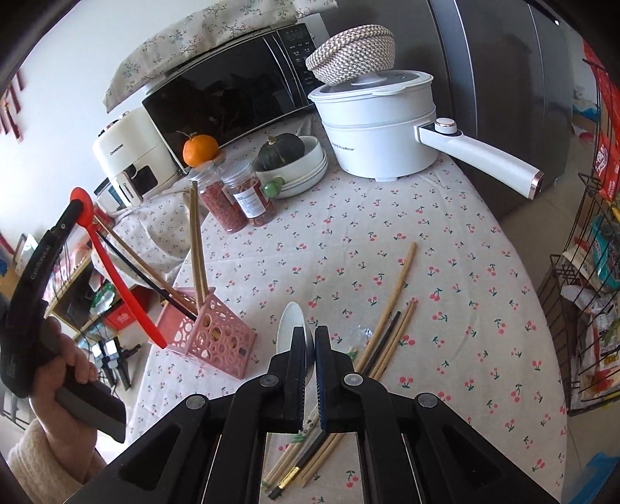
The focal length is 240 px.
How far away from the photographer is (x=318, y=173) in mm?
436

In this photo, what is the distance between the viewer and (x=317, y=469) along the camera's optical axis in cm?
17.3

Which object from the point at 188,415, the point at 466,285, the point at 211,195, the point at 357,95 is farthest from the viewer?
the point at 211,195

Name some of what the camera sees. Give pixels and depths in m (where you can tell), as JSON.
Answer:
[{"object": "cherry-print tablecloth", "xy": [446, 232], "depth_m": 0.295}, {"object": "dark squash", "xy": [286, 155], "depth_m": 0.420}, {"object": "white ceramic spoon", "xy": [290, 324]}, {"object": "red spoon", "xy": [116, 280], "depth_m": 0.163}, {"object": "pink holder", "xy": [217, 341], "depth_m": 0.235}, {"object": "white electric pot", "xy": [379, 128], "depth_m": 0.311}]

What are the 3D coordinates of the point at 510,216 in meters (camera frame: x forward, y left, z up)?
(0.578, -0.669, 0.190)

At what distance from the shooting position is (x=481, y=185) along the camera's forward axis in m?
0.456

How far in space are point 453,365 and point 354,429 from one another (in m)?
0.186

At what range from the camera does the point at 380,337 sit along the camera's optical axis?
0.799 feet

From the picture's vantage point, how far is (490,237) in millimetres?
261

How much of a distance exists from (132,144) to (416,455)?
2.595 ft

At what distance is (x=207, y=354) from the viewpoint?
219 millimetres

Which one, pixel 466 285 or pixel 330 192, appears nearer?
pixel 466 285

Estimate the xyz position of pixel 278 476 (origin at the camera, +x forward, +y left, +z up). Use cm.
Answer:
(17.5, 3.3, -20.6)

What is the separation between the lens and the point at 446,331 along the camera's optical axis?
219mm

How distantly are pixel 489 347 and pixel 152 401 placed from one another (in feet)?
1.518

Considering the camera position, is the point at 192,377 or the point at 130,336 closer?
the point at 192,377

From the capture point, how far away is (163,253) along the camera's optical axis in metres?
0.650

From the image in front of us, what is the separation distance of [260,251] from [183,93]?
448mm
